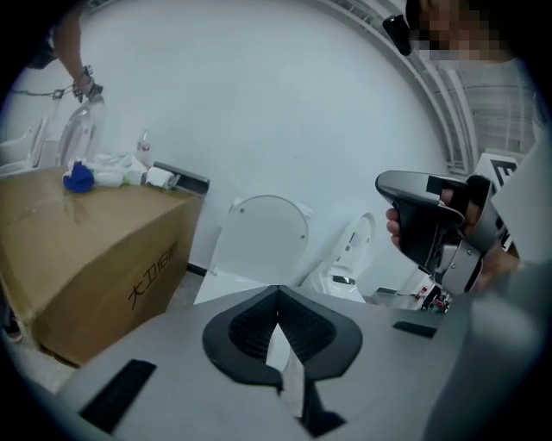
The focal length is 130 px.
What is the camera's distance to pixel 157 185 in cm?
40.0

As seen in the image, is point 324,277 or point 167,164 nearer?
point 167,164

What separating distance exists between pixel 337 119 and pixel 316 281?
3.548 ft

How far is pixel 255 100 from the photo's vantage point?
0.564 metres

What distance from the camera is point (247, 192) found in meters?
0.732

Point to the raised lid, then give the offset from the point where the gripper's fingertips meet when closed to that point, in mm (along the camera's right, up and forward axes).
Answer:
(263, 237), offset (-58, -12, 407)

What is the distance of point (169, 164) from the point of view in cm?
60.3

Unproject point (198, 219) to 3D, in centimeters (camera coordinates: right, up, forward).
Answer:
(-47.2, 1.1, 73.1)

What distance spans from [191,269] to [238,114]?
1.082 m

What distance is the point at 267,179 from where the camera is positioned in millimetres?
725

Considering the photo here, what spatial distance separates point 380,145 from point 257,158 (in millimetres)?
918

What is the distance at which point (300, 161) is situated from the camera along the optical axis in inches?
28.24

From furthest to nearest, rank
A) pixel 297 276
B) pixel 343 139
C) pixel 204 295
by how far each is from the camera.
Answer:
pixel 297 276, pixel 343 139, pixel 204 295

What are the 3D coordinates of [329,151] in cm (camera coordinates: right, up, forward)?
(33.4, 43.4, 71.7)

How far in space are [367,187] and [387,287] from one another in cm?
153.5

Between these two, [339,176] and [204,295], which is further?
[339,176]

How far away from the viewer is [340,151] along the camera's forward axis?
0.724 meters

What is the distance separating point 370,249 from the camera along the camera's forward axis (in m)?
0.918
